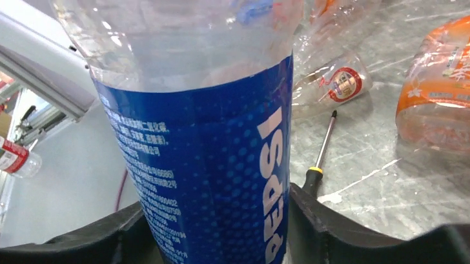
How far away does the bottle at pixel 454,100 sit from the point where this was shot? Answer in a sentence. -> From where the picture was taken, the bottle at pixel 454,100 is about 0.258 meters away.
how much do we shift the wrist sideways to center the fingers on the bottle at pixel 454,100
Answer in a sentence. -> The lateral move that lines the hand up with the bottle at pixel 454,100 is 0.203 meters to the right.
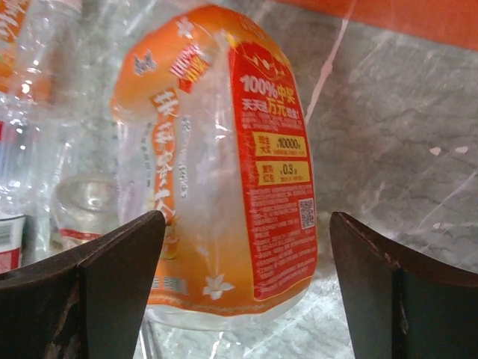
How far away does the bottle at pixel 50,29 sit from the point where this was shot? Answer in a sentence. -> From where the picture was taken, the bottle at pixel 50,29 is about 0.288 meters away.
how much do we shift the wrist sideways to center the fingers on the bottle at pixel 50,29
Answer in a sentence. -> The lateral move that lines the hand up with the bottle at pixel 50,29 is 0.183 meters to the left.
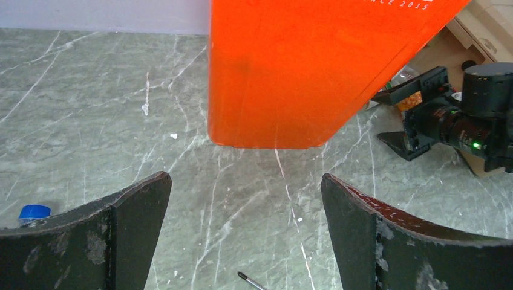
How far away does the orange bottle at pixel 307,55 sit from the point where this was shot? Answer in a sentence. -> From where the picture was taken, the orange bottle at pixel 307,55 is about 0.302 meters away.
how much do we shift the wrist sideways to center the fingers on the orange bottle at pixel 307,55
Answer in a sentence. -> The lateral move that lines the hand up with the orange bottle at pixel 307,55 is 0.063 meters to the right.
